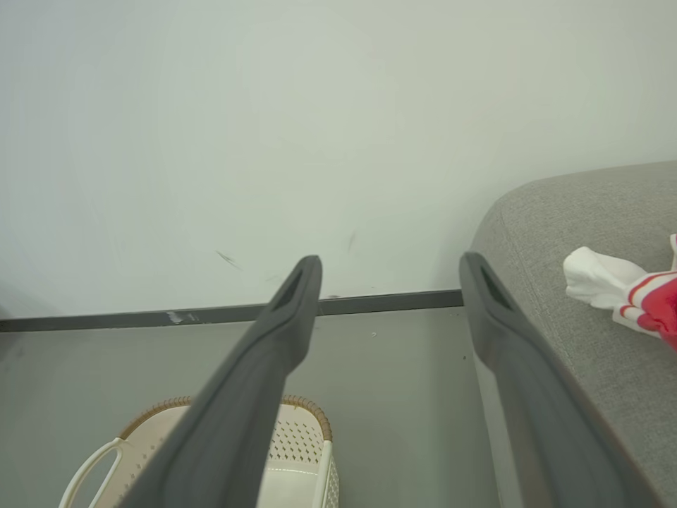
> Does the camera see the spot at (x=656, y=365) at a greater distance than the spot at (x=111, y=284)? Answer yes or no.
No.
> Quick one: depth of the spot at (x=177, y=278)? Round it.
Around 31 inches.
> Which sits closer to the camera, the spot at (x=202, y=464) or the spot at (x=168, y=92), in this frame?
The spot at (x=202, y=464).
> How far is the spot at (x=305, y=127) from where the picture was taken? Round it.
Around 20 inches.
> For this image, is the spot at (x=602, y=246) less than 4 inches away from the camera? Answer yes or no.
No.
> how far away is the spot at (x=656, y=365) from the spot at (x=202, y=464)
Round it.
Around 10 inches.
